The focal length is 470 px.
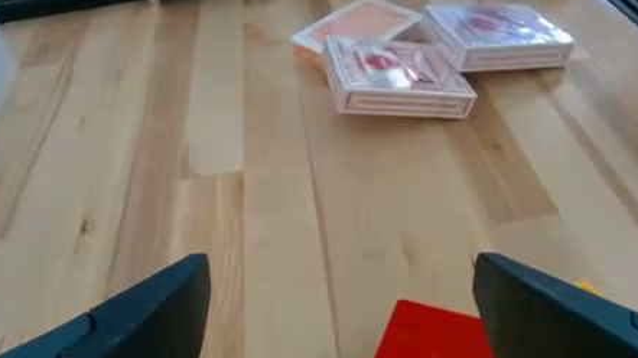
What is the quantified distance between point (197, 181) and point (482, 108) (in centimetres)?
20.0

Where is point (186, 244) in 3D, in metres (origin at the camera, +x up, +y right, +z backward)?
(-0.038, -0.077, -0.270)

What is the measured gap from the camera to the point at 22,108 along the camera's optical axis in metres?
0.387

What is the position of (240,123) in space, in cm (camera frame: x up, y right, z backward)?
(4.0, -5.8, -34.3)

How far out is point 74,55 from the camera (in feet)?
1.444

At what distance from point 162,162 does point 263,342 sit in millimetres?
157

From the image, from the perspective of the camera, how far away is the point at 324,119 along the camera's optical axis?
0.336 metres

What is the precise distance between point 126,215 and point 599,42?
368 mm

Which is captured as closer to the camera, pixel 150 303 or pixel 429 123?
pixel 150 303

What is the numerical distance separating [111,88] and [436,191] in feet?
0.929

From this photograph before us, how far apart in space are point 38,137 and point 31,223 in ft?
0.303

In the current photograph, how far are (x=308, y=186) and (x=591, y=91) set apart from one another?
8.18 inches

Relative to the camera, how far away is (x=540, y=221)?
0.841ft

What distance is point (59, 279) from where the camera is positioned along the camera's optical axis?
0.262 meters

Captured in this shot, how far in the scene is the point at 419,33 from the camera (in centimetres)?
38.2

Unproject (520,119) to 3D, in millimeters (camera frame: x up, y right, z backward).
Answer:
(40, 134, -315)

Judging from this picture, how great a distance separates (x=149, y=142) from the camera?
0.339 m

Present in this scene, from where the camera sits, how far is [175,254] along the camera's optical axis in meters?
0.266

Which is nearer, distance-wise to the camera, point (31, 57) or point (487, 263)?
point (487, 263)

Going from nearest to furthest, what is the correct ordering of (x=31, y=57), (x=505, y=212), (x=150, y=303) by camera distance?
(x=150, y=303)
(x=505, y=212)
(x=31, y=57)

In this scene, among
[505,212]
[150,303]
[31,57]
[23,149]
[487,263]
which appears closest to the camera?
[150,303]

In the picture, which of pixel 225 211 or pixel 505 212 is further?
pixel 225 211

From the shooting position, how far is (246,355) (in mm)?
220
